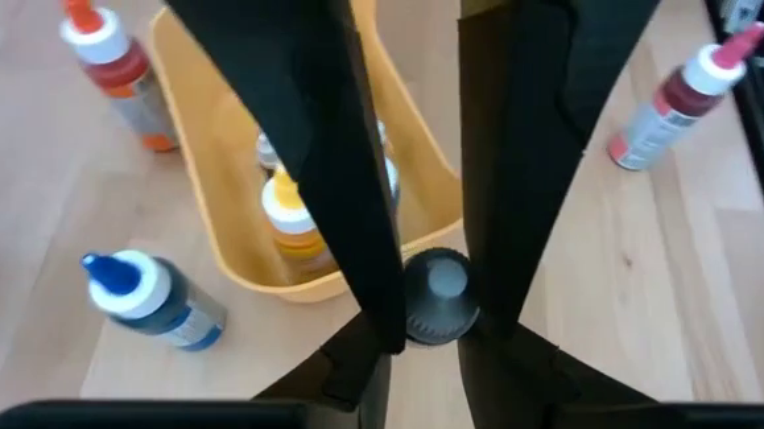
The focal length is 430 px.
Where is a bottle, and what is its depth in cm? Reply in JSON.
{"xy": [697, 85], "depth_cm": 25.9}
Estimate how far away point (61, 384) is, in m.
0.246
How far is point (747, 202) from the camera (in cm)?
33.2
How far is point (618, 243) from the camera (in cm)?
30.9
